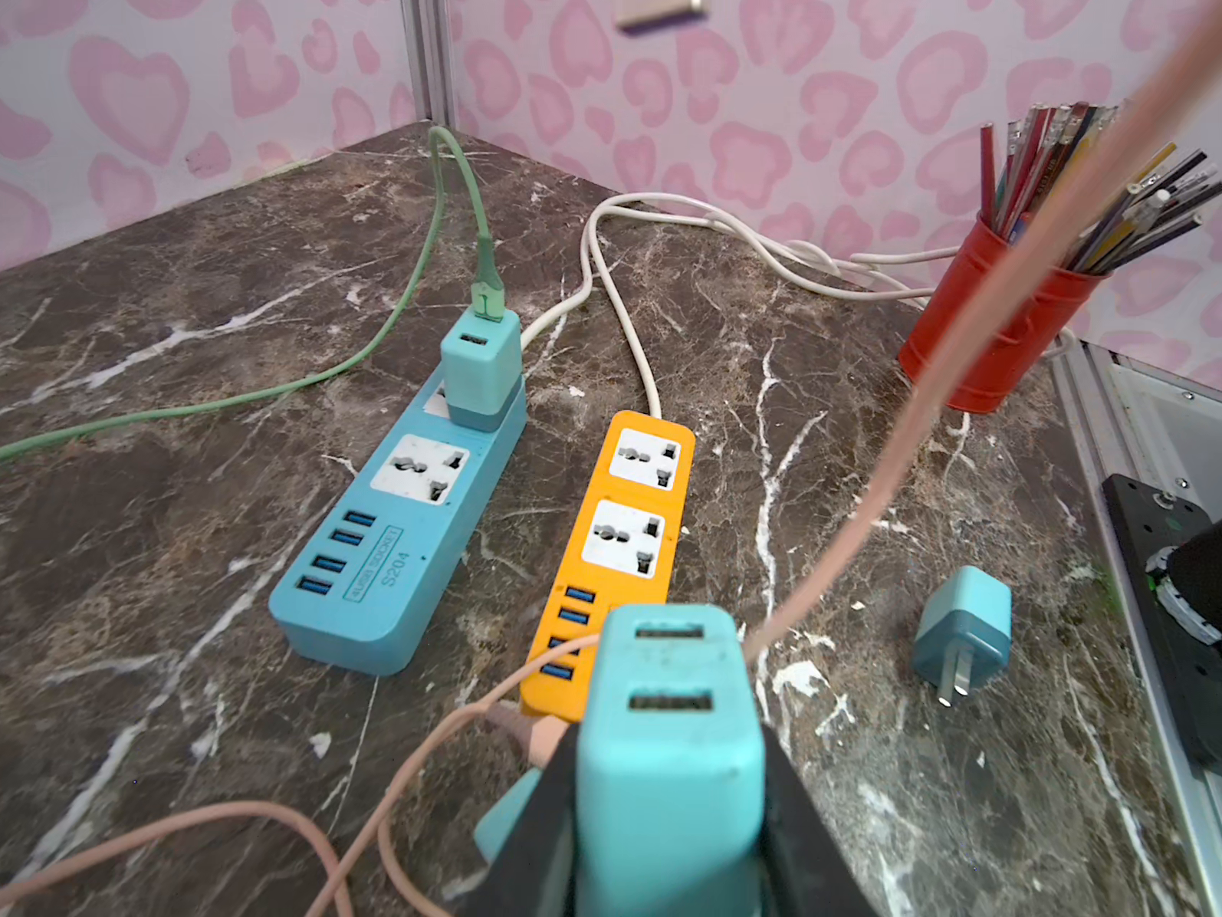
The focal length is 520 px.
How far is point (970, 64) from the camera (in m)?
0.453
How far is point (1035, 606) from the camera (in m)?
0.304
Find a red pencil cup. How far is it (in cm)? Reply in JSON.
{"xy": [1065, 289], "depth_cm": 34.5}
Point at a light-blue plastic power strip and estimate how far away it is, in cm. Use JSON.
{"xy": [356, 599], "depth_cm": 20.1}
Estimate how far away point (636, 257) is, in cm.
47.6
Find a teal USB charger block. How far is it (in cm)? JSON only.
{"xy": [672, 749], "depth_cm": 6.9}
